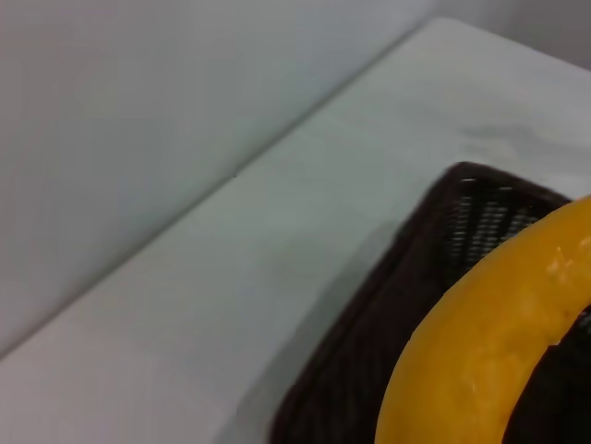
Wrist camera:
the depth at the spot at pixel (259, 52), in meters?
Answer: 0.523 meters
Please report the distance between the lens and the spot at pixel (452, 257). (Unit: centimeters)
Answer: 48.0 centimeters
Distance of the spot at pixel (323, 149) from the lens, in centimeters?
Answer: 62.2 centimeters
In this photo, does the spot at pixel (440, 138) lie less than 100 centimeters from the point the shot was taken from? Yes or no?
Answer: yes
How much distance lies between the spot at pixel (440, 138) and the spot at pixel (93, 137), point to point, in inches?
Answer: 15.5 inches
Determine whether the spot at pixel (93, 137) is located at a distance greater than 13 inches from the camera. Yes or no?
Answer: yes
